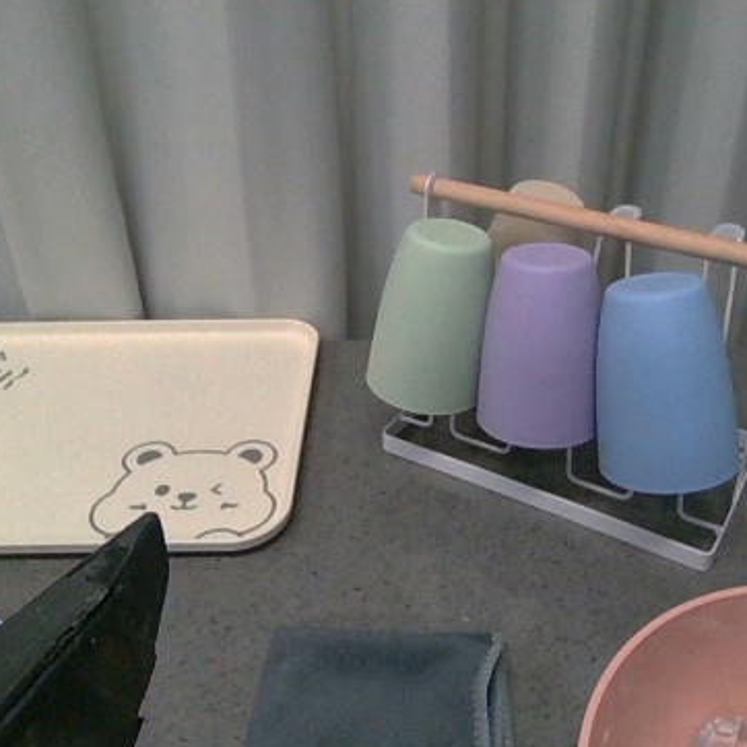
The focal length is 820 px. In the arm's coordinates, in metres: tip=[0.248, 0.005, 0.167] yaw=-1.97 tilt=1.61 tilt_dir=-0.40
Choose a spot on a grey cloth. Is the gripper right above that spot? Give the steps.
Grey cloth: at (374, 735)
Going straight down, the gripper lands: below the image
Gap right in the image ~ -0.035 m
Gap up in the image ~ 0.170 m
Image right, in the arm's axes = (cos(yaw), sin(yaw)) = (cos(-1.97), sin(-1.97)) = (-0.389, -0.921)
Image up, in the arm's axes = (-sin(yaw), cos(yaw)) = (0.921, -0.389)
Move = gap right * image right + gap up * image up = -0.035 * (-0.389, -0.921) + 0.170 * (0.921, -0.389) = (0.170, -0.034) m
New position = tip + move = (0.248, 0.005) + (0.170, -0.034) = (0.418, -0.029) m
Distance to move = sqrt(0.170**2 + (-0.034)**2) = 0.173 m
Lined up (within 0.02 m)? 0.173 >= 0.02, so no
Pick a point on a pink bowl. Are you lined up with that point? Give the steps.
Pink bowl: at (729, 715)
Going straight down, the gripper lands: below the image
Gap right in the image ~ 0.118 m
Gap up in the image ~ 0.156 m
Image right, in the arm's axes = (cos(yaw), sin(yaw)) = (cos(-1.97), sin(-1.97)) = (-0.389, -0.921)
Image up, in the arm's axes = (-sin(yaw), cos(yaw)) = (0.921, -0.389)
Move = gap right * image right + gap up * image up = 0.118 * (-0.389, -0.921) + 0.156 * (0.921, -0.389) = (0.098, -0.169) m
New position = tip + move = (0.248, 0.005) + (0.098, -0.169) = (0.346, -0.164) m
Distance to move = sqrt(0.098**2 + (-0.169)**2) = 0.195 m
Lined up (within 0.02 m)? 0.195 >= 0.02, so no
